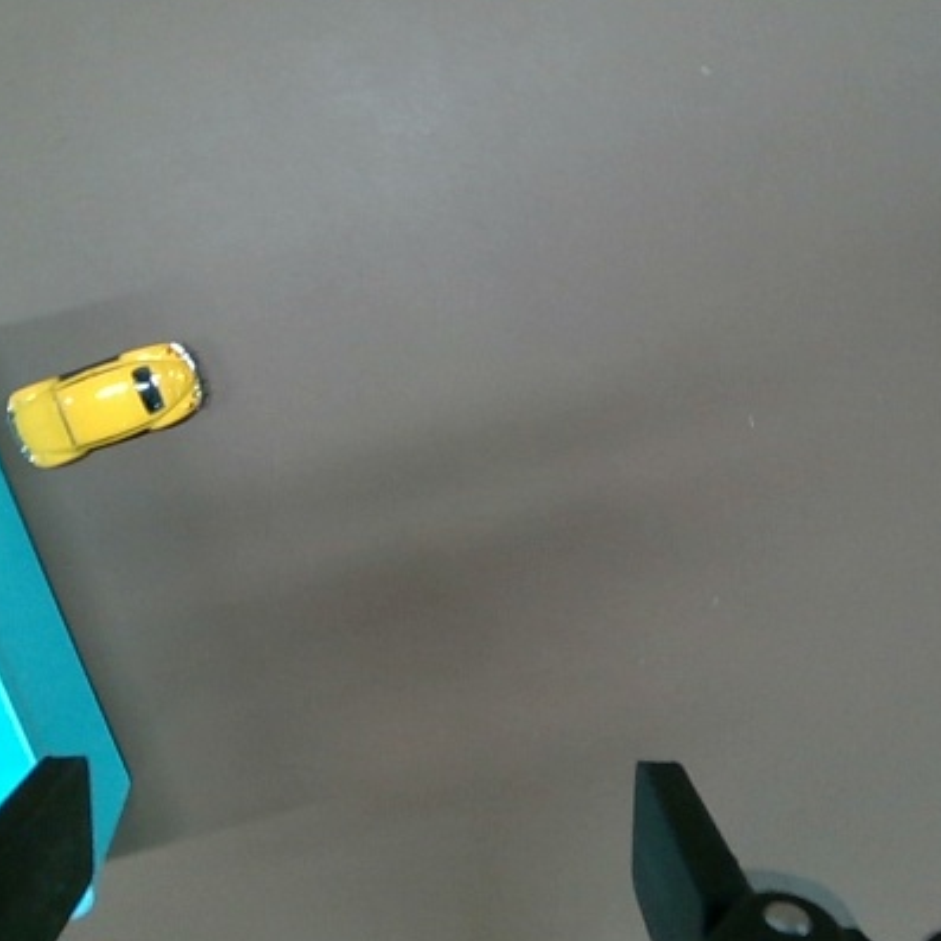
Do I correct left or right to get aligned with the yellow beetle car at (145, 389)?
Left, no doubt.
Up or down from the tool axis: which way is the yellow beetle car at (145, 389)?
Move the gripper up.
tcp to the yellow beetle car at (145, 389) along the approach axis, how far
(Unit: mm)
Still 341 mm.
